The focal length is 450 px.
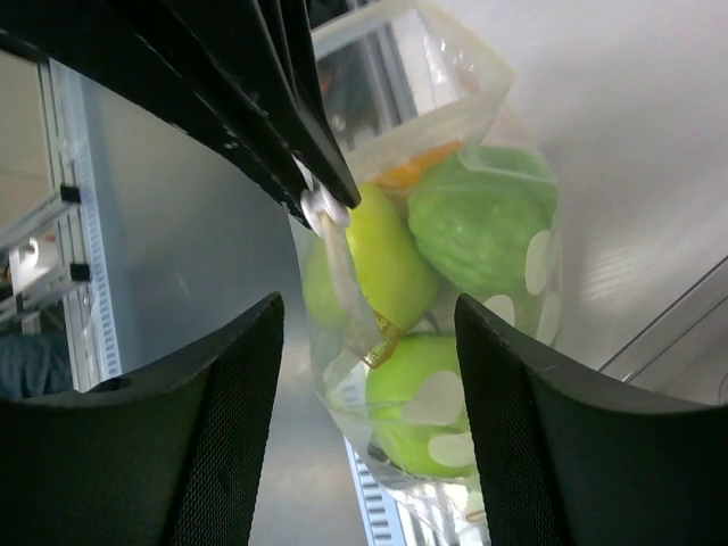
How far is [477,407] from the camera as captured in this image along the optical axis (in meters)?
0.124

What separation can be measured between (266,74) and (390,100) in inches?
13.20

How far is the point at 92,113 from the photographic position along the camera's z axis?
67.2 cm

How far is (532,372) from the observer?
0.281ft

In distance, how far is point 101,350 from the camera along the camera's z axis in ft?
2.069

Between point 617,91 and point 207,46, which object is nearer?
point 207,46

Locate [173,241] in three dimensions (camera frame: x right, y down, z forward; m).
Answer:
(-0.249, -0.043, 0.564)

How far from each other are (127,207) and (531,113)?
0.536m

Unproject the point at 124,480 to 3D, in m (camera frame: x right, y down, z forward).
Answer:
(-0.034, 0.028, 0.061)

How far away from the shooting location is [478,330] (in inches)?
4.88

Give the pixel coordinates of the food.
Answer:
(478, 228)

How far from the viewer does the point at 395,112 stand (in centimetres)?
41.4

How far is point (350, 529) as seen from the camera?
42.0cm

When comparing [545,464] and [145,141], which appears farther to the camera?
[145,141]

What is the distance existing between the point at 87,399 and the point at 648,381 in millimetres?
342

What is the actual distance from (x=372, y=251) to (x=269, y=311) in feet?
0.376

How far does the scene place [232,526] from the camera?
99 mm
